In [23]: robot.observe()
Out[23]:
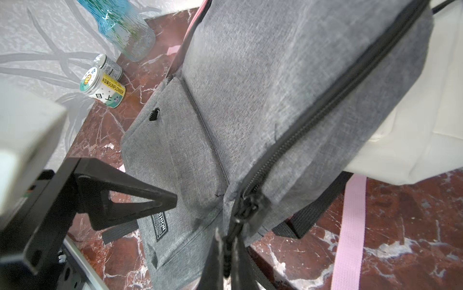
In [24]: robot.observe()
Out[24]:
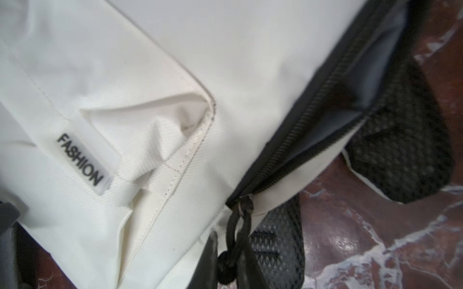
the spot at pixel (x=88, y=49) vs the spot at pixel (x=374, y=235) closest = The spot at pixel (x=88, y=49).
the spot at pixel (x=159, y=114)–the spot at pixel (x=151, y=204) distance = 55 mm.
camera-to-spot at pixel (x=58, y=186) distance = 114 mm.
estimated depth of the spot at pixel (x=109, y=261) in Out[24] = 128 mm.
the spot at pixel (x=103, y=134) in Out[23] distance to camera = 501 mm.
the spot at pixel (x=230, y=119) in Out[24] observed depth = 76 mm.
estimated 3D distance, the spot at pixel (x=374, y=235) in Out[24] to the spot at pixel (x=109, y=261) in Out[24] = 209 mm.
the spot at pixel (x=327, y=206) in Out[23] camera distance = 214 mm.
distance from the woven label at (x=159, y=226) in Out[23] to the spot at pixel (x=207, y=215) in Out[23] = 89 mm.
